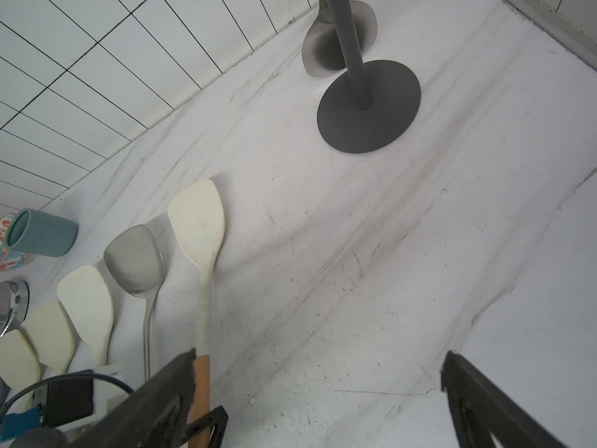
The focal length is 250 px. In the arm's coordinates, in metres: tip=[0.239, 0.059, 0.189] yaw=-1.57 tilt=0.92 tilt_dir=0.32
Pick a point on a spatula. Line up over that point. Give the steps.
Spatula: pixel (197, 221)
Going straight down, the gripper lands at: (390, 347)
Error right in the image ≈ -0.266 m
Error up in the image ≈ 0.157 m
Image right, in the arm's axes = (cos(yaw), sin(yaw)) = (cos(-1.57), sin(-1.57)) = (0.001, -1.000)
Image up, in the arm's axes = (-sin(yaw), cos(yaw)) = (1.000, 0.001)
Move = error right × image right + error up × image up = -0.266 × (0.001, -1.000) + 0.157 × (1.000, 0.001) = (0.157, 0.266) m
Target = tip + move = (0.239, 0.059) + (0.157, 0.266) = (0.396, 0.325) m
Length of the move = √(0.157² + 0.266²) = 0.309 m
Lined up already (within 0.02 m)? 0.309 ≥ 0.02, so no
